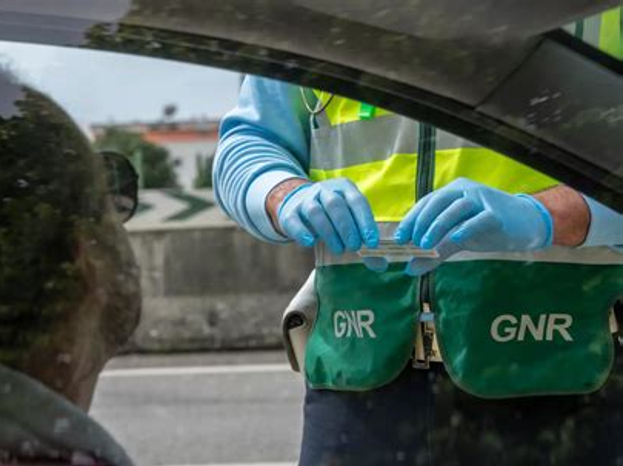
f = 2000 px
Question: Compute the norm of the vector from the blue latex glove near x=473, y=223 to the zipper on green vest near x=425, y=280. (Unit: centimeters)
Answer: 22 centimeters.

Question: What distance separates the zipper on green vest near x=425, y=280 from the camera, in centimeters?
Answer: 233 centimeters.

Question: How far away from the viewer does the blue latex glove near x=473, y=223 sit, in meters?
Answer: 2.12 meters.

